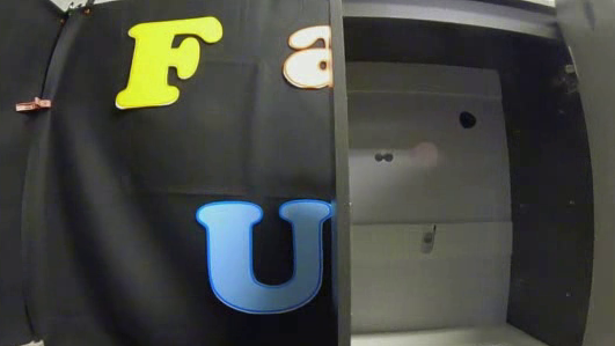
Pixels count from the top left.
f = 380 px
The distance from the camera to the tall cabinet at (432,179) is 0.661 m.
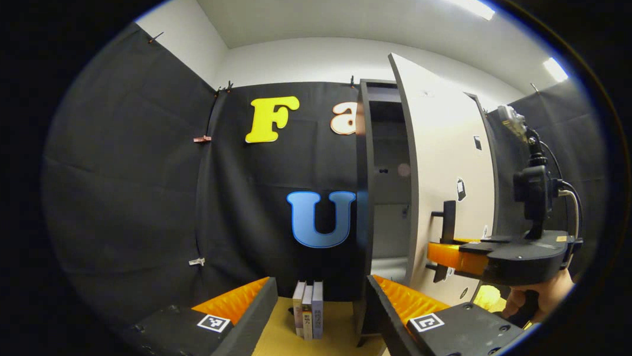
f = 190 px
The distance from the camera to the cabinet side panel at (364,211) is 0.427 m.
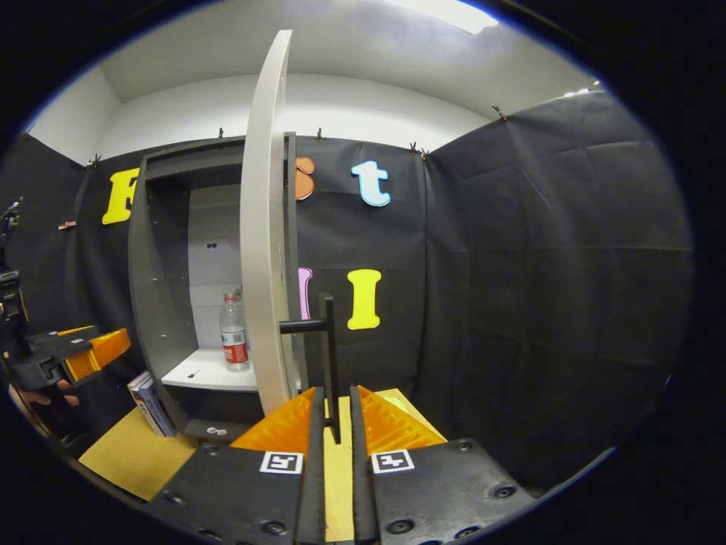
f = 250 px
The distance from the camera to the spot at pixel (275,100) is 0.105 m.
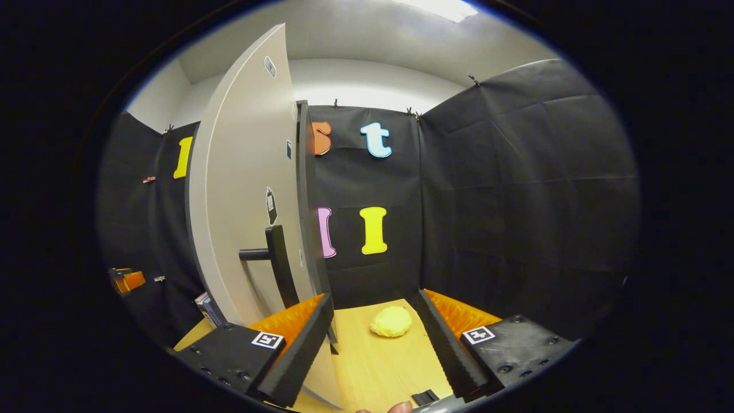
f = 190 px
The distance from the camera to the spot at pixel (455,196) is 0.904 m.
